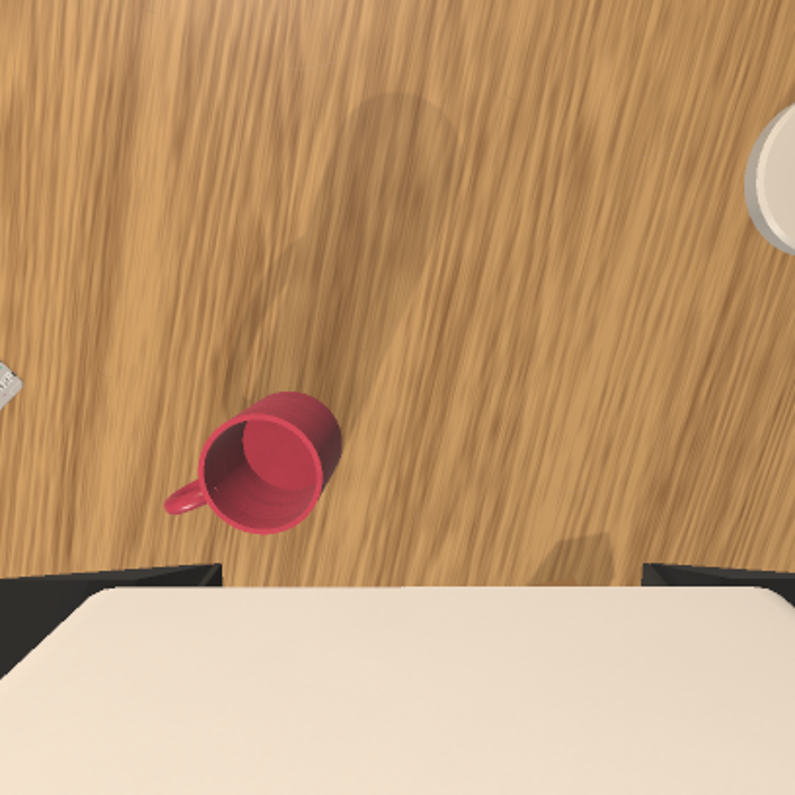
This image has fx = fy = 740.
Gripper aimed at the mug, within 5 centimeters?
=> No
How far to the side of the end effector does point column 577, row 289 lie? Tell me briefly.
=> 9.1 centimeters right to line up with point column 577, row 289.
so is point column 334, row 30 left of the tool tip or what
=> Yes
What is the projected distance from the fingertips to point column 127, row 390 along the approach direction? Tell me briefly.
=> 30.7 centimeters or so.
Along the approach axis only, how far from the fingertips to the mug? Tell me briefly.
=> About 30.1 centimeters.
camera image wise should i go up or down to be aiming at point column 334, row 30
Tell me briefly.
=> Go up to aim at point column 334, row 30.
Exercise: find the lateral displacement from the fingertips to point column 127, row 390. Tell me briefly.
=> Probably 18.7 centimeters left.
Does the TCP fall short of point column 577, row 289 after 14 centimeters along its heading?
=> Yes
